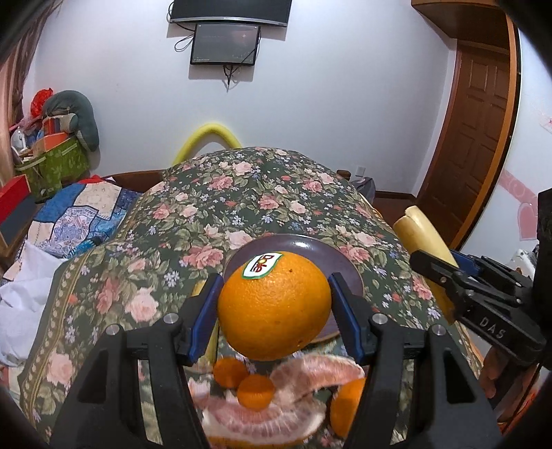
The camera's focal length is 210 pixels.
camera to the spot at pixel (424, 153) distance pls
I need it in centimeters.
178.7 centimeters
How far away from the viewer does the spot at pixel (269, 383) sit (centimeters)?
15.2 centimeters
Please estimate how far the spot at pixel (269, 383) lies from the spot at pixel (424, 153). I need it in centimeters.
244.4 centimeters
